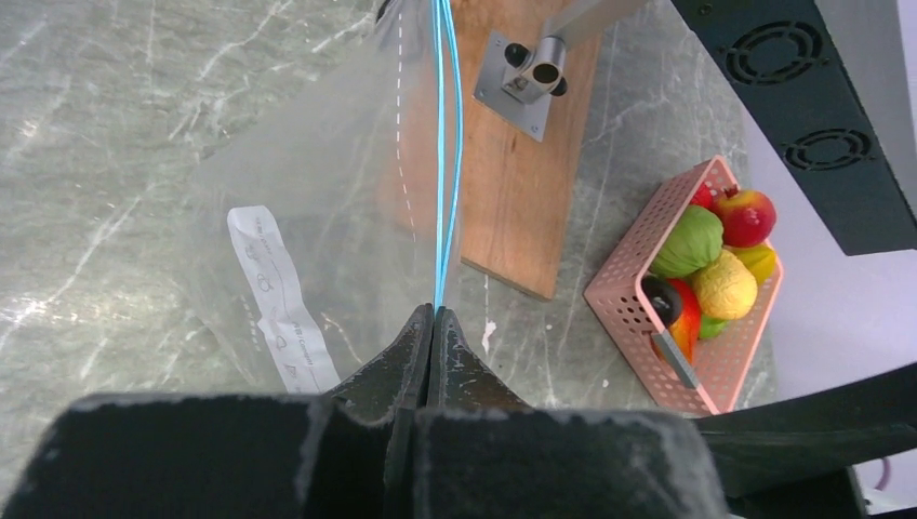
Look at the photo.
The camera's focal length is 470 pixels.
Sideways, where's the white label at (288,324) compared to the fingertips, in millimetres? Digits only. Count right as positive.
-128

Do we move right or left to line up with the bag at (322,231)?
left

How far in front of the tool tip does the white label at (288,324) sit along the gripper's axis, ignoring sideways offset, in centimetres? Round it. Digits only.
11

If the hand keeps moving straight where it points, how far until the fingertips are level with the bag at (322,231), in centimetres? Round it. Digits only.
19

